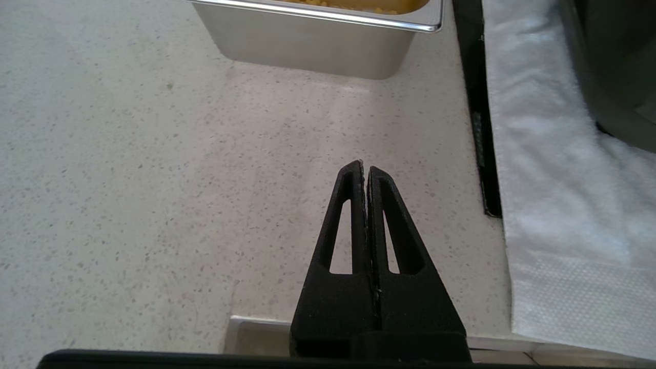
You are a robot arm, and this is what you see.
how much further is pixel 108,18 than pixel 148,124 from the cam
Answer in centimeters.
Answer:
approx. 7.9 cm
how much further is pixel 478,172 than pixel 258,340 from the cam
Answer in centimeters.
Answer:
approx. 6.1 cm
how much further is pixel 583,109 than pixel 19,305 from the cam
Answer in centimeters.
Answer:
approx. 6.7 cm
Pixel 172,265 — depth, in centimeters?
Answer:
approx. 29.2 cm
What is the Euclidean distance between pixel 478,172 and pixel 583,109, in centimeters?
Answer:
approx. 13.7 cm
